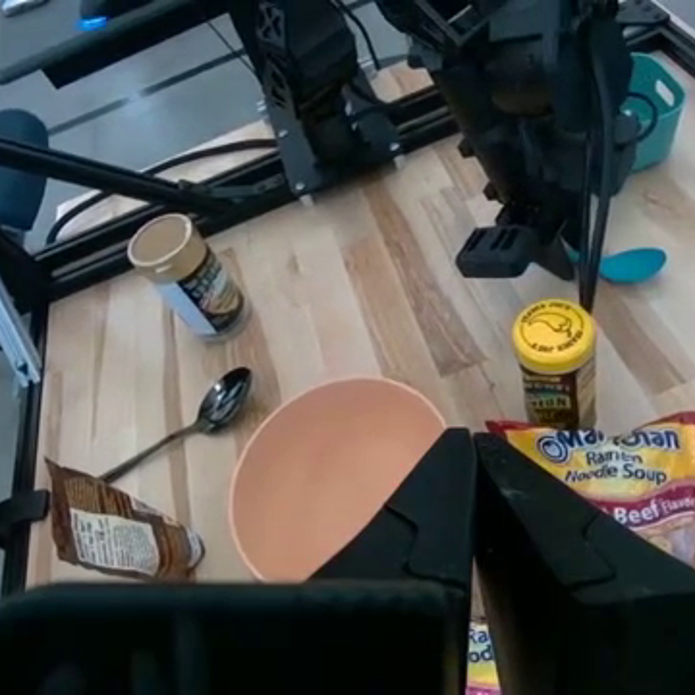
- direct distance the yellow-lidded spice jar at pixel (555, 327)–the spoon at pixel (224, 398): 0.29m
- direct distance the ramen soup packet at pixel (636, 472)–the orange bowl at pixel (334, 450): 0.21m
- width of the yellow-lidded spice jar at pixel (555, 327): 0.04m
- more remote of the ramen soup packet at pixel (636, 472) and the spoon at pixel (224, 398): the spoon
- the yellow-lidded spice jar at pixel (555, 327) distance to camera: 0.37m
